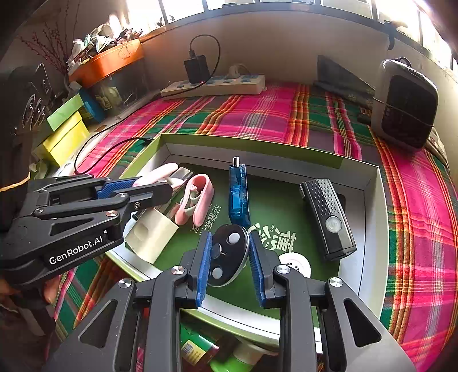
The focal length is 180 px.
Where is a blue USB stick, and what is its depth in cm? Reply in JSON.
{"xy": [239, 212], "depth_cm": 12.9}
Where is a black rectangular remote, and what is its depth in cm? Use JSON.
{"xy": [318, 193], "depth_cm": 12.3}
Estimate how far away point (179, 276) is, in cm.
7.2
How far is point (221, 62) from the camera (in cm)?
37.2
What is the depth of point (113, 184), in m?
0.12
